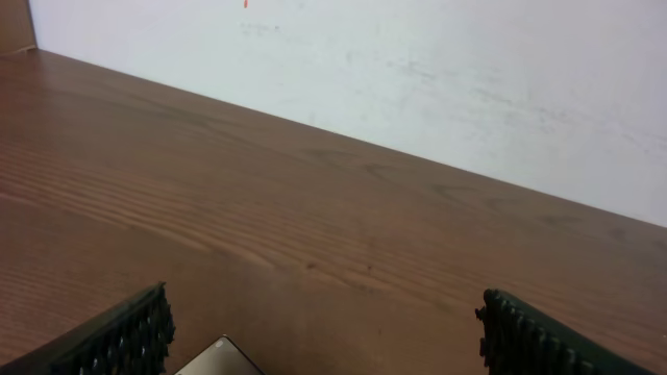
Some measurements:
distance camera pixel (x=327, y=91)
[cm] Round it.
58 cm.

distance camera pixel (x=463, y=139)
[cm] Round it.
61 cm.

What's the range from the camera to pixel (x=264, y=293) in cm? Round it.
29 cm.

